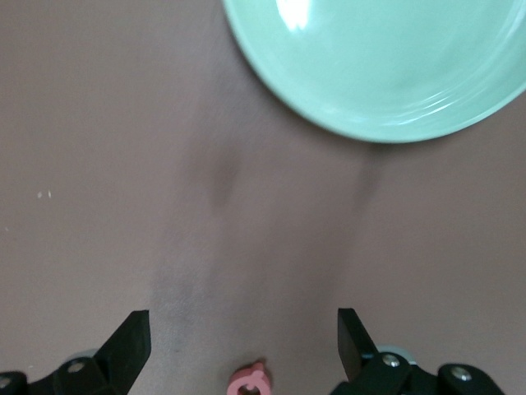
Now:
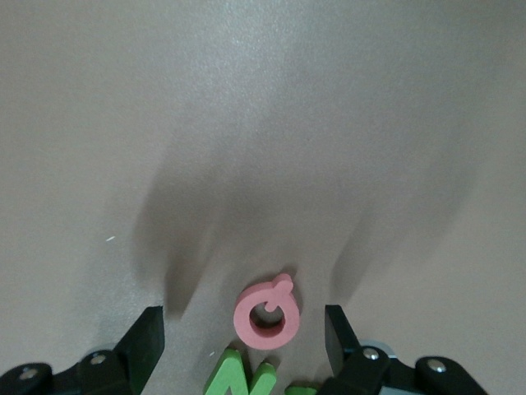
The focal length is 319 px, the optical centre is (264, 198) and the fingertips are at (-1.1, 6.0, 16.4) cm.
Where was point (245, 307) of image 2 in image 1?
[234, 387]
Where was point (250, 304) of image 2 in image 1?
[237, 385]
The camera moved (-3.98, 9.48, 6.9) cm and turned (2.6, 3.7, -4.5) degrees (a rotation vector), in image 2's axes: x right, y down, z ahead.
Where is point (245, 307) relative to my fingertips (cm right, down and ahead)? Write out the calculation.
Same point in image 1: (234, 387)
Lens distortion: small
With the camera's turn undone = (234, 387) rotated by (-2.6, -3.7, 4.5) degrees = (196, 405)
Disparity in y = 405 - 307 = 98 px
Pixels from centre = 405 - 198 = 207 px
Depth = (focal length · move down - pixels from centre · move ahead) / disparity = (319 · 9.48 - 207 · 6.9) / 98 = (3024.12 - 1428.3) / 98 = 1595.82 / 98 = 16.3 cm
Right of the camera = (x - centre x) · depth / focal length = (245 - 264) · 16.3 / 319 = -1.0 cm
Down from the camera = (y - centre y) · depth / focal length = (307 - 198) · 16.3 / 319 = 5.6 cm
From the fingertips = (right, down, depth) - fingertips = (-1.0, 5.6, 16.3) - (-1.1, 6.0, 16.4) = (0.1, -0.4, -0.1) cm
Between the fingers? yes
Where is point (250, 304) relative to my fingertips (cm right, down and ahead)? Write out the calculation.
Same point in image 1: (237, 385)
Lens distortion: small
With the camera's turn undone = (237, 385) rotated by (-2.6, -3.7, 4.5) degrees = (199, 403)
Disparity in y = 403 - 304 = 99 px
Pixels from centre = 403 - 198 = 205 px
Depth = (focal length · move down - pixels from centre · move ahead) / disparity = (319 · 9.48 - 205 · 6.9) / 99 = (3024.12 - 1414.5) / 99 = 1609.62 / 99 = 16.3 cm
Right of the camera = (x - centre x) · depth / focal length = (250 - 264) · 16.3 / 319 = -0.7 cm
Down from the camera = (y - centre y) · depth / focal length = (304 - 198) · 16.3 / 319 = 5.4 cm
From the fingertips = (right, down, depth) - fingertips = (-0.7, 5.4, 16.3) - (-1.1, 6.0, 16.4) = (0.4, -0.6, -0.1) cm
Between the fingers? yes
